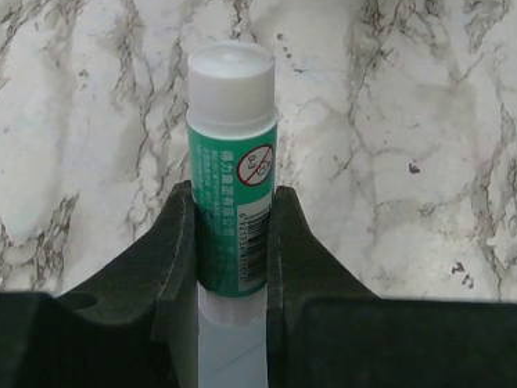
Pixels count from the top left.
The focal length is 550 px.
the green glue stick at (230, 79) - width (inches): 0.7
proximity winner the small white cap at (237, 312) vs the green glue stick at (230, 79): green glue stick
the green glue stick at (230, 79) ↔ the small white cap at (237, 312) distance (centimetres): 6.3
